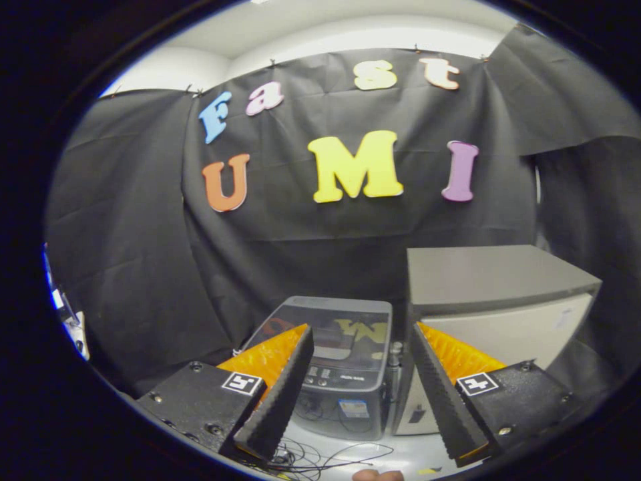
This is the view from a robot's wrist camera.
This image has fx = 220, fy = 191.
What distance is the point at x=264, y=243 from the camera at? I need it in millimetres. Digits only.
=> 1008
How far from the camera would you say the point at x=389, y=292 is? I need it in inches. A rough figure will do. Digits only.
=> 35
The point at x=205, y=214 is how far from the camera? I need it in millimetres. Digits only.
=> 1042
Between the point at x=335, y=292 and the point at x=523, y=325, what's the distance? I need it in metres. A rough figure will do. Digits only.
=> 0.83
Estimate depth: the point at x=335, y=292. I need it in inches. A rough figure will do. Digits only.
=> 38
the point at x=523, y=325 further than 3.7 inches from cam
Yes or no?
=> yes
